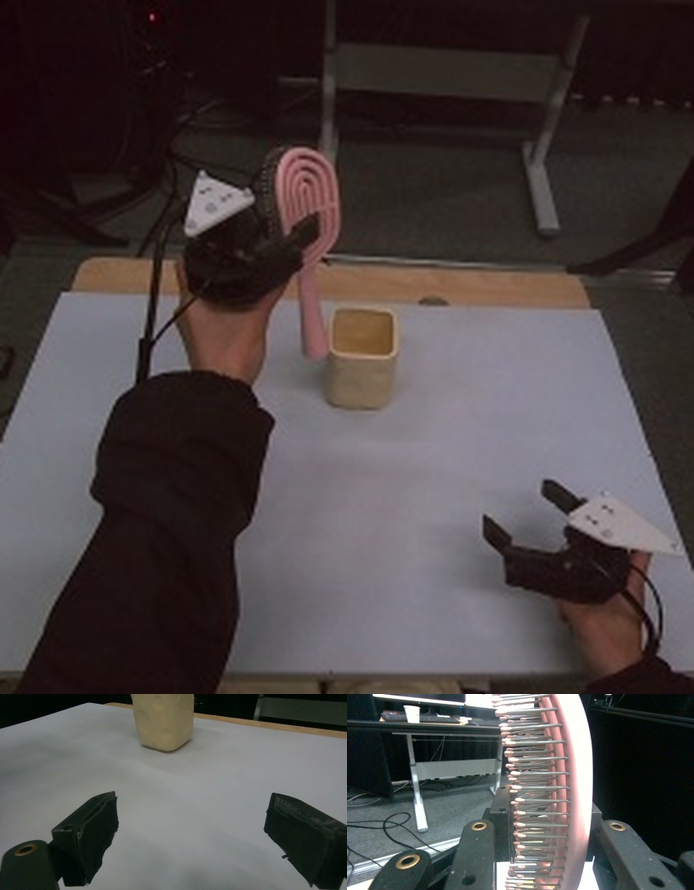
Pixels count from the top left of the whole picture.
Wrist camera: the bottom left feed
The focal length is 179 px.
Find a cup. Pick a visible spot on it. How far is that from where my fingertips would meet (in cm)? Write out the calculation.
Where the fingertips would meet: at (187, 802), depth: about 11.2 cm
Cup: at (166, 720), depth: about 26.6 cm
Forward = object depth - fingertip depth = 26.6 - 11.2 = 15.4 cm
Right of the fingertips: about -2.0 cm
Down from the fingertips: about -11.3 cm
Straight-line distance = sqrt(forward^2 + right^2 + down^2) = sqrt(15.4^2 + (-2.0)^2 + (-11.3)^2) = 19.2 cm
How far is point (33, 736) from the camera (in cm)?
40.2
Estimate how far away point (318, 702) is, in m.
1.300
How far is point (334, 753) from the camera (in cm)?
27.8
